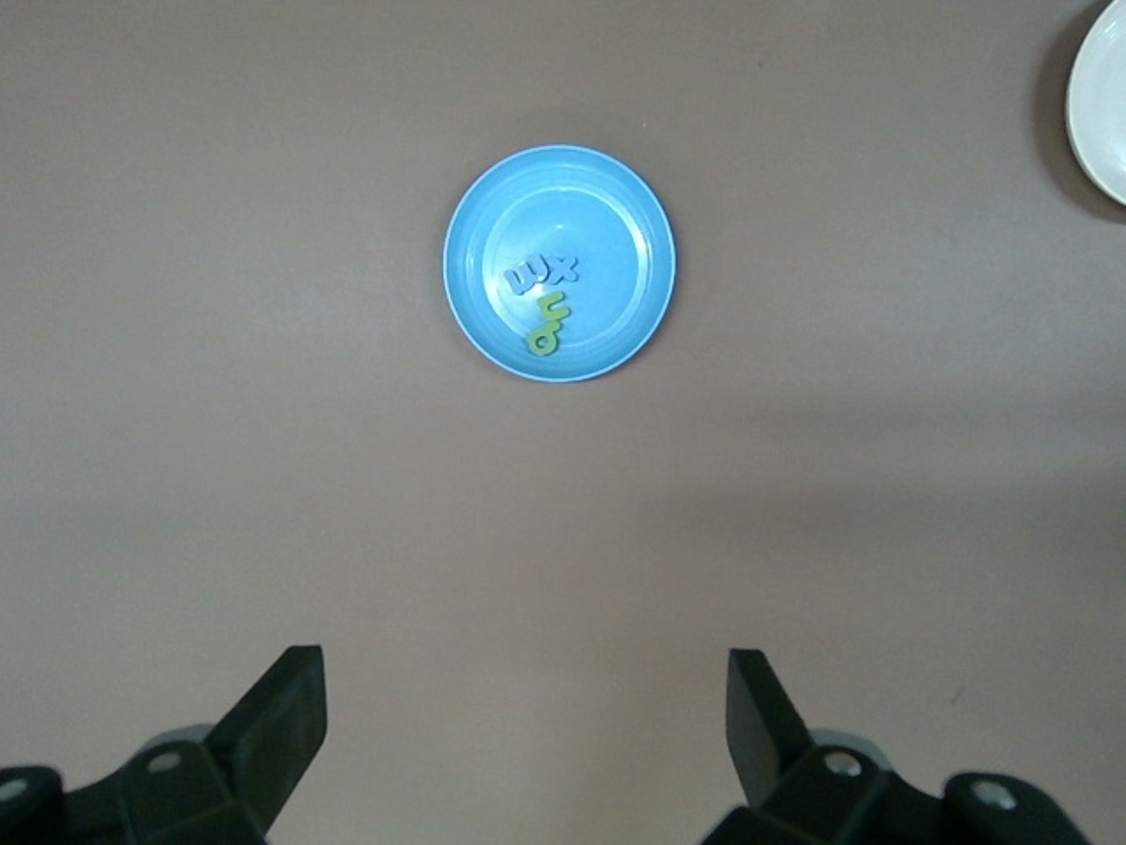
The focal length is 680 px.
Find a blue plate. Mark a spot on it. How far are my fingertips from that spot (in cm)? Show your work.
Where the fingertips would meet: at (525, 688), depth ≈ 16.4 cm
Blue plate: at (614, 212), depth ≈ 58.8 cm
Ahead = object depth − fingertip depth = 58.8 − 16.4 = 42.4 cm
Right of the fingertips ≈ 5.0 cm
Down from the fingertips ≈ -25.0 cm
Distance = √(ahead² + right² + down²) = √(42.4² + 5.0² + (-25.0)²) = 49.5 cm
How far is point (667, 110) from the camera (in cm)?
58.5
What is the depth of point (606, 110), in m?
0.587
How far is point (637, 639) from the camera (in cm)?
64.5
